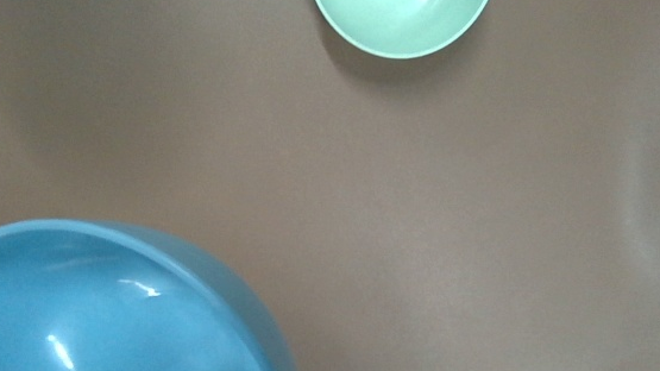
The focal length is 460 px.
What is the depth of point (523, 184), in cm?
42.0
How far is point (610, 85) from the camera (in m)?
0.40
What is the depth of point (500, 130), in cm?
40.3
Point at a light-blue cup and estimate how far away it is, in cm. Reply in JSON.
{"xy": [104, 343], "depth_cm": 18.7}
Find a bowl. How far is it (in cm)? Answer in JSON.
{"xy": [394, 10], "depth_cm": 36.2}
